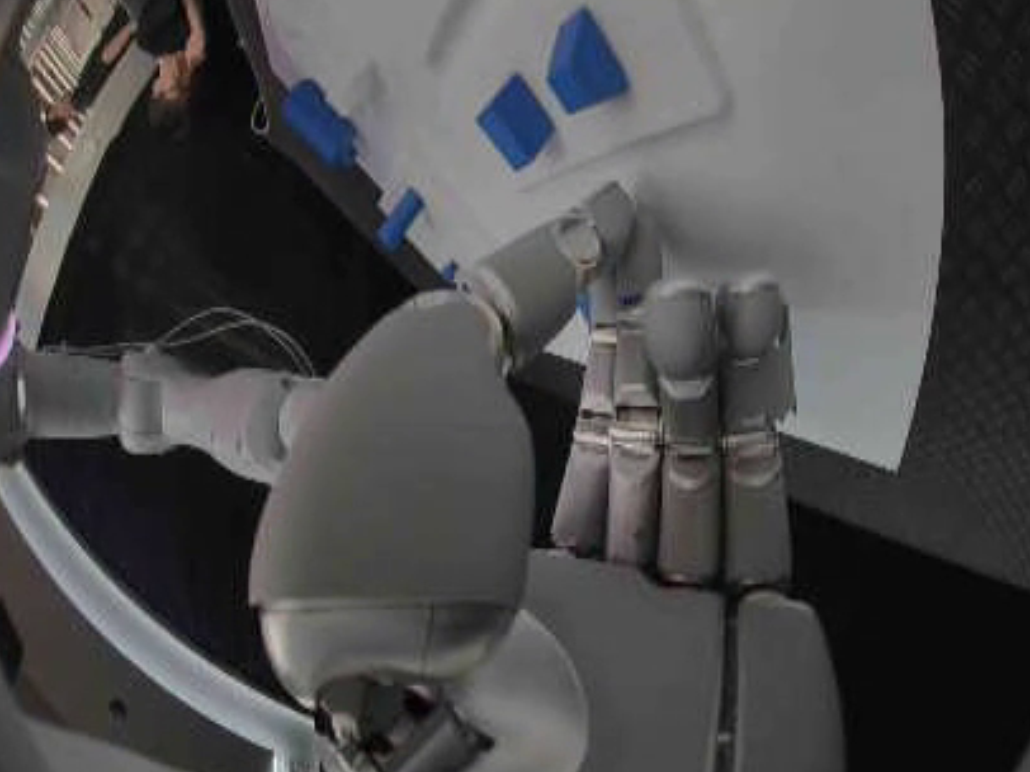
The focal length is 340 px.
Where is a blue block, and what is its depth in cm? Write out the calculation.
Pixel: (584, 69)
Edges: (559, 28), (600, 102)
Size in the image = √((600 − 559)² + (102 − 28)²) = 85 px
Real size ≈ 2.0 cm
Distance = focal length × real size / size in the image = 340 × 2.0 / 85 = 8.0 cm
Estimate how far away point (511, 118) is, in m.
0.103
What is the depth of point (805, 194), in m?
0.078
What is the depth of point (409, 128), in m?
0.188
